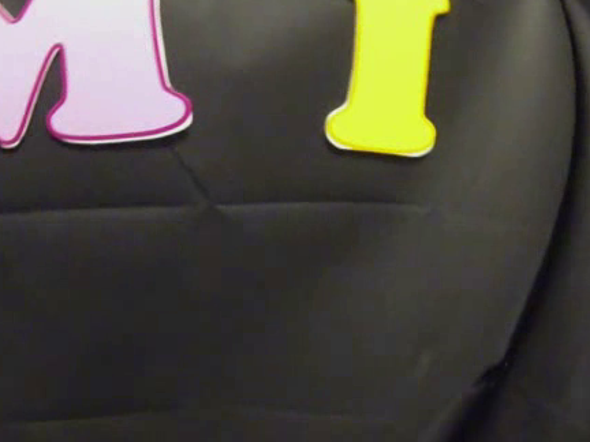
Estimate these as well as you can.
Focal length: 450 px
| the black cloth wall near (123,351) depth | 0.516 meters |
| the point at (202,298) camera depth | 0.531 meters |
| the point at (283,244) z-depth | 0.544 meters |
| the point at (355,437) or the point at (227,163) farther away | The point at (355,437) |
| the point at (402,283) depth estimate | 0.609 meters |
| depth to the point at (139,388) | 0.534 meters |
